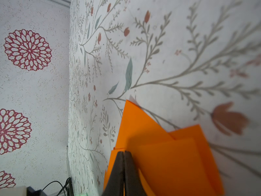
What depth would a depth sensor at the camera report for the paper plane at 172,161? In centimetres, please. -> 6.5 centimeters
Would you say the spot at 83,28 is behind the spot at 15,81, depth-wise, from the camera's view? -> no
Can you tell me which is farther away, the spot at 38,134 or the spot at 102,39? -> the spot at 38,134
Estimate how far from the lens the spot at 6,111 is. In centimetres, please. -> 47.2 centimeters
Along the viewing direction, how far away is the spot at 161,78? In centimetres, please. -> 7.1 centimeters
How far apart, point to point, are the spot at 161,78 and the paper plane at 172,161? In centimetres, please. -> 4.6 centimeters
